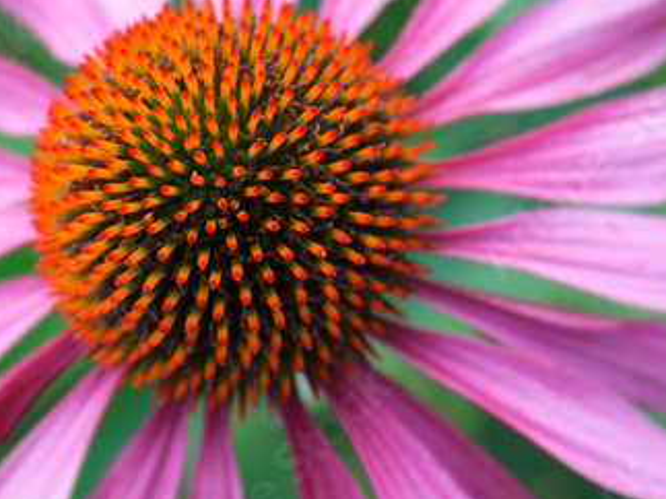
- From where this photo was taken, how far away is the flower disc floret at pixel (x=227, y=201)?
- 12.4 cm
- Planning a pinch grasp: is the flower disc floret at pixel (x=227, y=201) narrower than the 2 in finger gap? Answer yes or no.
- yes
